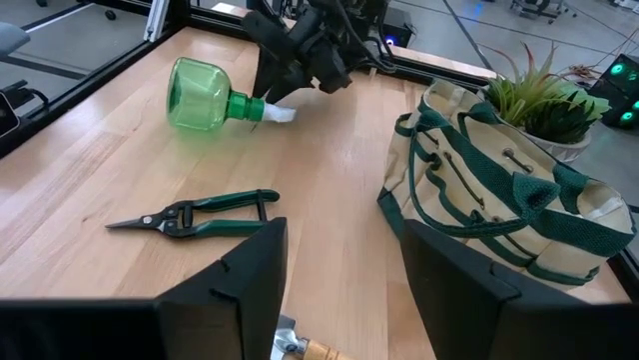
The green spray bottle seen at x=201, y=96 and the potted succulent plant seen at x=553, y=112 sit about 38.2 cm from each other.
